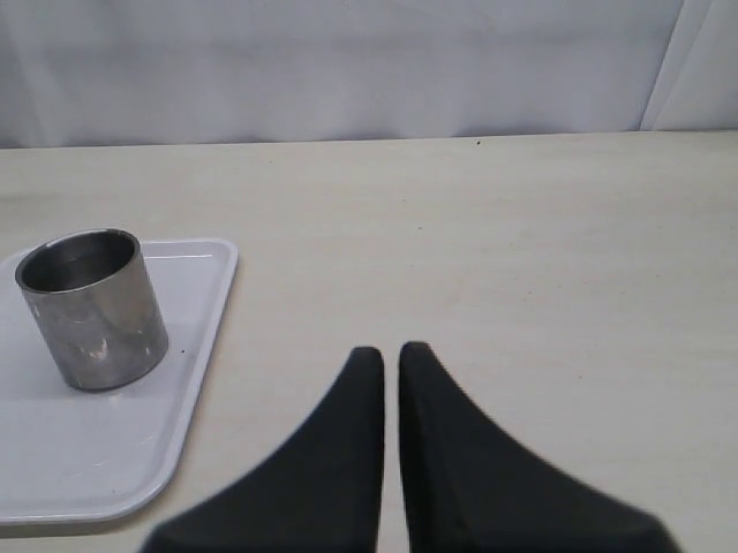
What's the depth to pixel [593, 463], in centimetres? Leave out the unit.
31.7
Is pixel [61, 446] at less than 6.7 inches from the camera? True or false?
false
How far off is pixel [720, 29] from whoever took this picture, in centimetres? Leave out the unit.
64.5
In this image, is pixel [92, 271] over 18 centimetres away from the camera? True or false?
true
